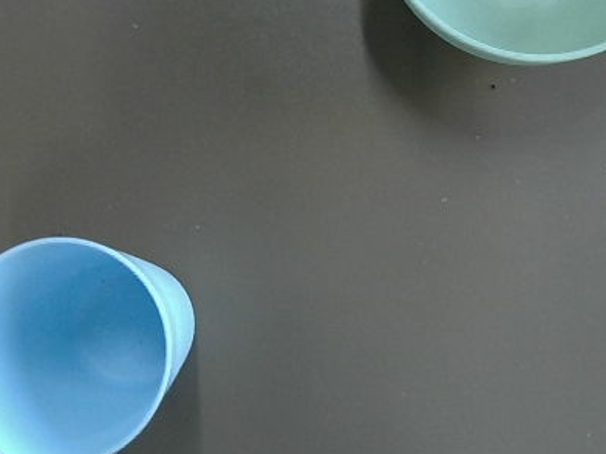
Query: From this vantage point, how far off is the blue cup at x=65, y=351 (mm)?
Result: 331mm
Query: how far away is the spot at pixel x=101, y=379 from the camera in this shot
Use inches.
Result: 13in
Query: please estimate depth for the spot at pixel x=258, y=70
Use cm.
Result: 34cm
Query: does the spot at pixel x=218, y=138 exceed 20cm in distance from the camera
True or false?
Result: True
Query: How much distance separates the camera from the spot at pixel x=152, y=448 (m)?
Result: 0.33m
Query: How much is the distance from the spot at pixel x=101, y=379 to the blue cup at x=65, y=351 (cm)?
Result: 2cm
